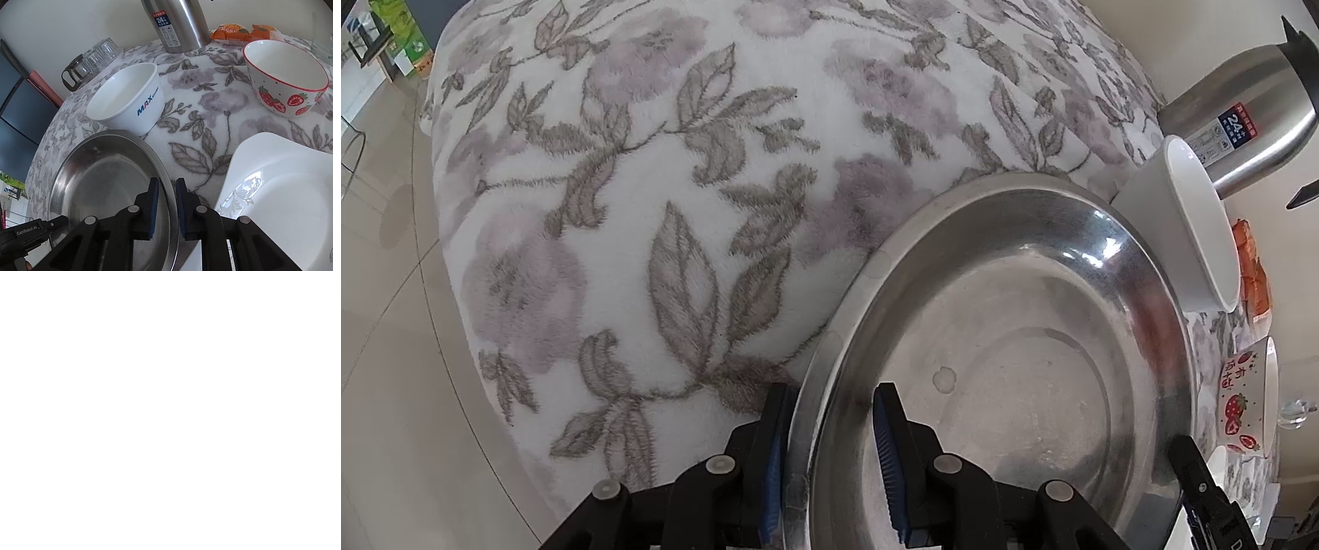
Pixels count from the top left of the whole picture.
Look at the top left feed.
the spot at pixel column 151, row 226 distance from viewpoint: 67 millimetres.
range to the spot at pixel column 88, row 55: 375 millimetres.
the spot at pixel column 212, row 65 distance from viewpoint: 217 millimetres.
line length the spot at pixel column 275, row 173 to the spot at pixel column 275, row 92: 77 millimetres.
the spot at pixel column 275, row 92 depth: 104 millimetres.
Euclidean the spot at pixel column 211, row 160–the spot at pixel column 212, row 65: 171 millimetres.
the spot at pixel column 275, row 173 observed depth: 97 millimetres.
